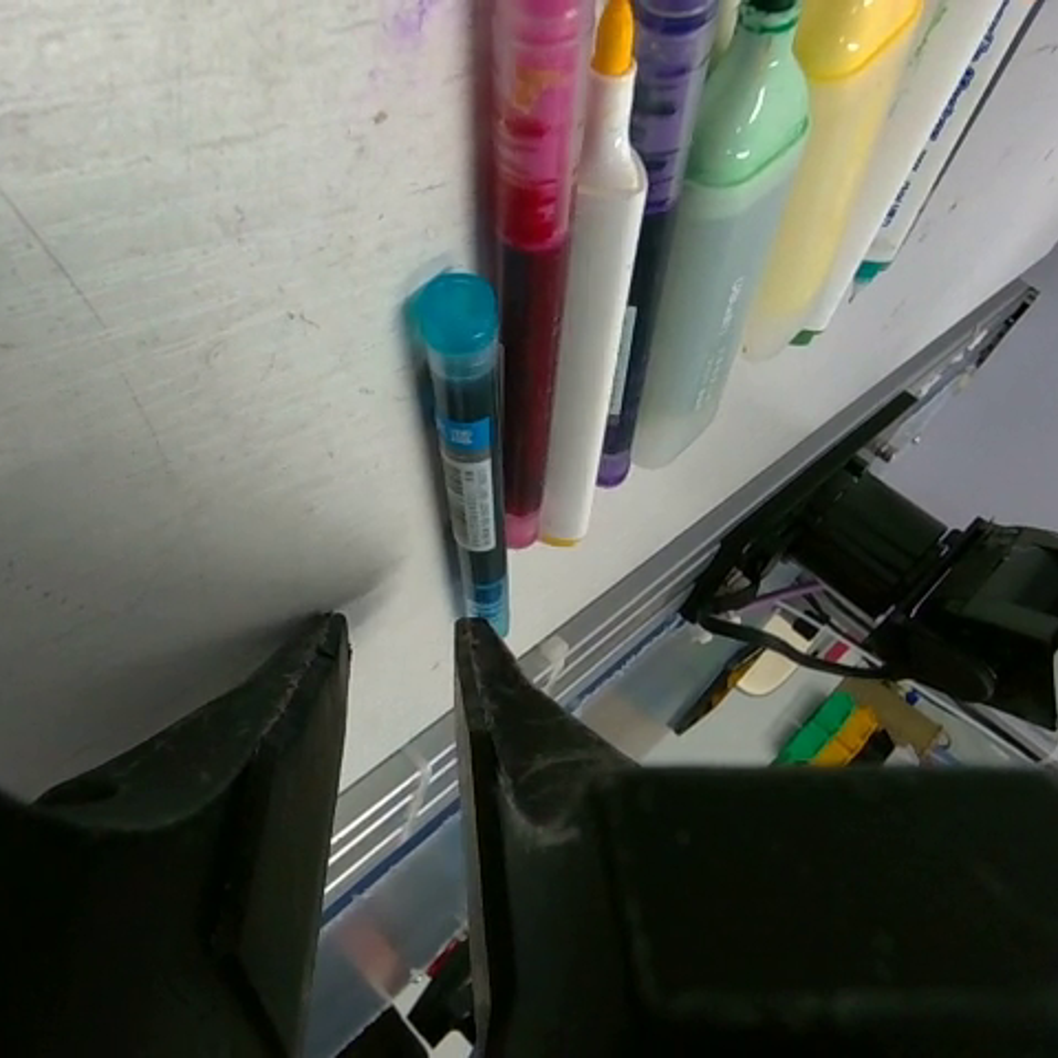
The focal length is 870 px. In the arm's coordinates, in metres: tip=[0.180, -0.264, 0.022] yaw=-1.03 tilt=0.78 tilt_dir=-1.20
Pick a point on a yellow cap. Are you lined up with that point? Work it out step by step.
Yellow cap: at (609, 42)
Going straight down, the gripper lands at: (361, 600)
Offset right in the picture ≈ 0.039 m
Offset up in the picture ≈ 0.085 m
Picture right, in the arm's axes = (cos(yaw), sin(yaw)) = (cos(-1.03), sin(-1.03)) = (0.515, -0.857)
Picture up, in the arm's axes = (-sin(yaw), cos(yaw)) = (0.857, 0.515)
Move = offset right · picture right + offset up · picture up = 0.039 · (0.515, -0.857) + 0.085 · (0.857, 0.515) = (0.093, 0.010) m
Target = tip + move = (0.180, -0.264) + (0.093, 0.010) = (0.273, -0.254) m
Distance to move = √(0.093² + 0.010²) = 0.094 m
Lined up (within 0.02 m)? 0.094 ≥ 0.02, so no
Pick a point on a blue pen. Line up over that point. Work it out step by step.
Blue pen: at (452, 309)
Going straight down, the gripper lands at: (361, 600)
Offset right in the picture ≈ 0.017 m
Offset up in the picture ≈ 0.060 m
Picture right, in the arm's axes = (cos(yaw), sin(yaw)) = (cos(-1.03), sin(-1.03)) = (0.515, -0.857)
Picture up, in the arm's axes = (-sin(yaw), cos(yaw)) = (0.857, 0.515)
Move = offset right · picture right + offset up · picture up = 0.017 · (0.515, -0.857) + 0.060 · (0.857, 0.515) = (0.060, 0.016) m
Target = tip + move = (0.180, -0.264) + (0.060, 0.016) = (0.240, -0.248) m
Distance to move = √(0.060² + 0.016²) = 0.062 m
Lined up already (within 0.02 m)? 0.062 ≥ 0.02, so no
